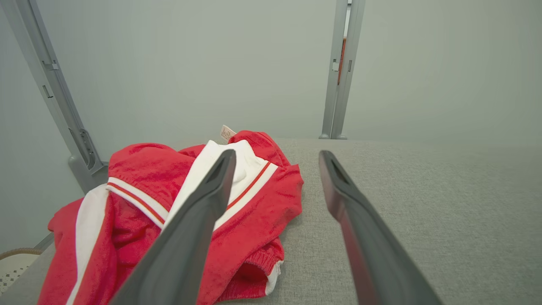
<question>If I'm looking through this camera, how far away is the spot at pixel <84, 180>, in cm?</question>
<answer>Maybe 67.2 centimetres.</answer>
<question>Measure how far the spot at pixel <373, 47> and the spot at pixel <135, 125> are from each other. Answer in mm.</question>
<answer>Estimated: 916 millimetres.</answer>
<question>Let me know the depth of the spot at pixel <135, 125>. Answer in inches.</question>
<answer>It's 32.6 inches away.</answer>
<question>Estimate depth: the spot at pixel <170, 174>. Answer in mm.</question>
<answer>That's 228 millimetres.</answer>
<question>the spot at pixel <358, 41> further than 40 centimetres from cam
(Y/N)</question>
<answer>Y</answer>
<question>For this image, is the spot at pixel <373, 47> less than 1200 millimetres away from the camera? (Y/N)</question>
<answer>Y</answer>
